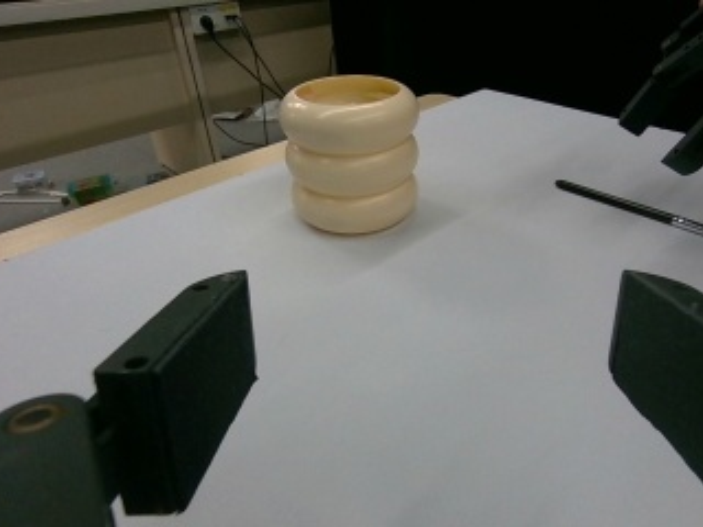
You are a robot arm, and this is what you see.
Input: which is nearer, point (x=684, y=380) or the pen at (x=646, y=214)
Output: point (x=684, y=380)
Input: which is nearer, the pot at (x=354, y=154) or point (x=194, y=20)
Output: pot at (x=354, y=154)
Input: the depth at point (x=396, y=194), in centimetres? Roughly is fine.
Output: 36
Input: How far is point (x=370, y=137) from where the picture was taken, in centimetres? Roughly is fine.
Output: 32
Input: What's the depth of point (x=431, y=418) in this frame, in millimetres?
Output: 229
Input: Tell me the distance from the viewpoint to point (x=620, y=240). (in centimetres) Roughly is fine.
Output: 34
